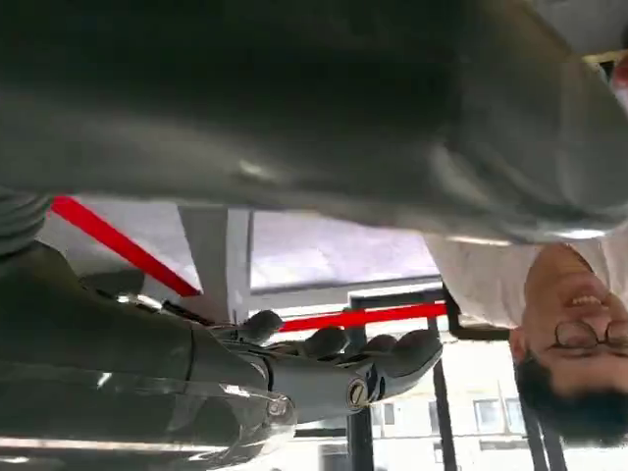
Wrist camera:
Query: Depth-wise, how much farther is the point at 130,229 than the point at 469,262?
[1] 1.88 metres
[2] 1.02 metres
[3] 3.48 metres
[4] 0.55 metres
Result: [1]
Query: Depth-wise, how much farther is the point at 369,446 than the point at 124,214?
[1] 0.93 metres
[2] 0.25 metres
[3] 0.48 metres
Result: [3]
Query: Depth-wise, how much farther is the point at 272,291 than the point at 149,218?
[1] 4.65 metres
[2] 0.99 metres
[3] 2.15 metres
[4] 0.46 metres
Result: [2]
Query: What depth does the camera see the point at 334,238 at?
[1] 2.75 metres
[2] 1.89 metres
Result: [1]
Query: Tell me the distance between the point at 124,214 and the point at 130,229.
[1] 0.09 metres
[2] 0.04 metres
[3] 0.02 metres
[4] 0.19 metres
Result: [4]
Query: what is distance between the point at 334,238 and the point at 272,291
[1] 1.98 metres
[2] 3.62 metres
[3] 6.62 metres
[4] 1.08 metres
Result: [4]
